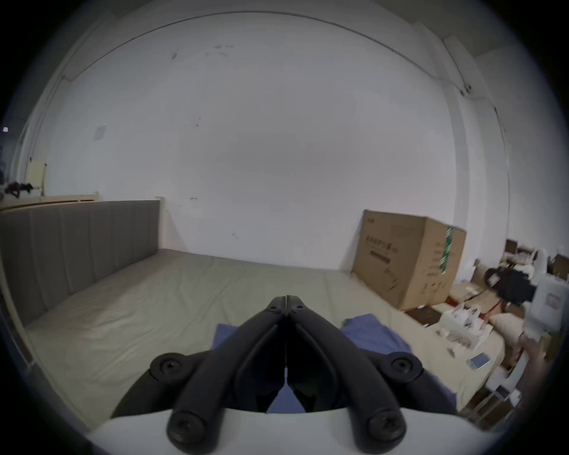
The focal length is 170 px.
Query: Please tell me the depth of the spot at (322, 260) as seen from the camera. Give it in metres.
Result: 1.244
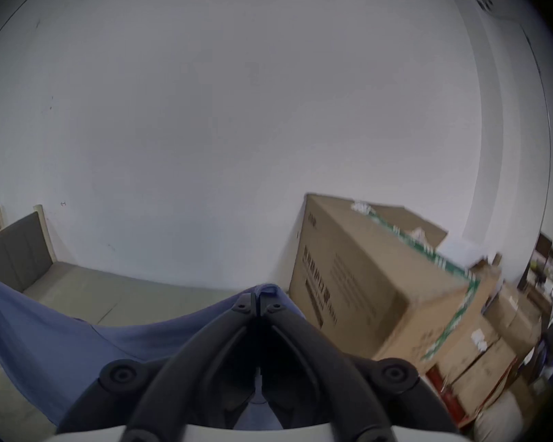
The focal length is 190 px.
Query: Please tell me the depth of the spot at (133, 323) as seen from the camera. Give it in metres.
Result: 0.565
